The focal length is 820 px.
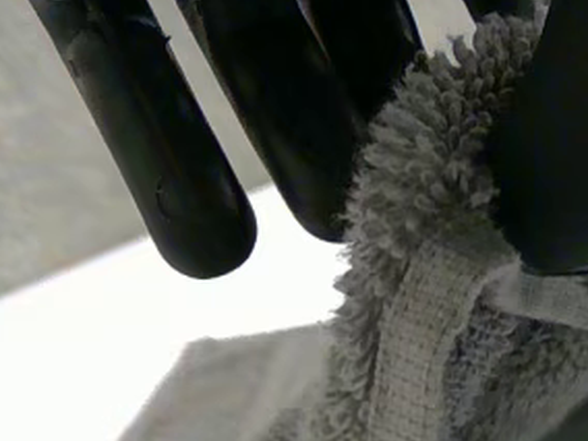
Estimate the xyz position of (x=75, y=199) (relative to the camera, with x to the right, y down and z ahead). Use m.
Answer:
(-0.188, -0.017, 0.759)

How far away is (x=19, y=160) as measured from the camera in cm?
73.4

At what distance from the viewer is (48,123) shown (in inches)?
29.07

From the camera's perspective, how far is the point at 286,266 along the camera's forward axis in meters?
0.612

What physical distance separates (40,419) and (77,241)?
0.286 meters

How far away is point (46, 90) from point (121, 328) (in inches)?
9.76

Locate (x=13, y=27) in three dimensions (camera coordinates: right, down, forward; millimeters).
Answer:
(-224, -157, 716)

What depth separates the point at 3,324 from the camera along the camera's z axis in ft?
2.225

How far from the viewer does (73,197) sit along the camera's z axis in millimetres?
758

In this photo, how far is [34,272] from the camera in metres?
0.751

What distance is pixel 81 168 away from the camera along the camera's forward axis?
29.81 inches

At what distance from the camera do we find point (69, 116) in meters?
0.745

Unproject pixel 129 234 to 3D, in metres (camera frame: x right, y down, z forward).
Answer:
(-0.147, 0.014, 0.782)

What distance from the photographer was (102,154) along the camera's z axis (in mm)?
762
